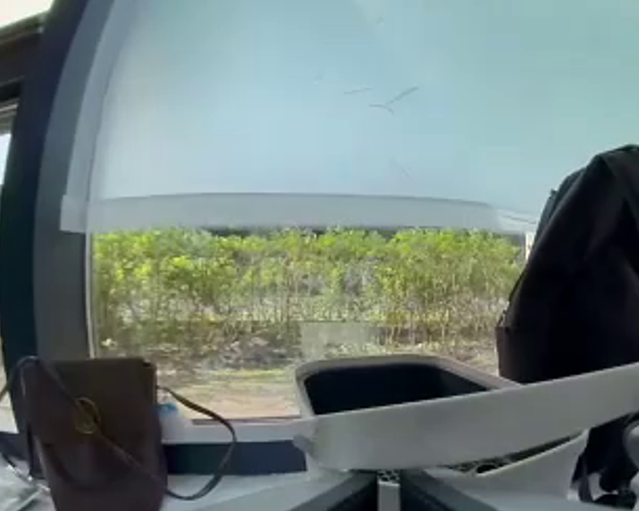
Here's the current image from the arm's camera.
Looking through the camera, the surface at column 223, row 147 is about 19 inches away.
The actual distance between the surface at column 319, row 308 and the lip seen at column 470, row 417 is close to 17 inches.
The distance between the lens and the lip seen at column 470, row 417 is 3 inches.
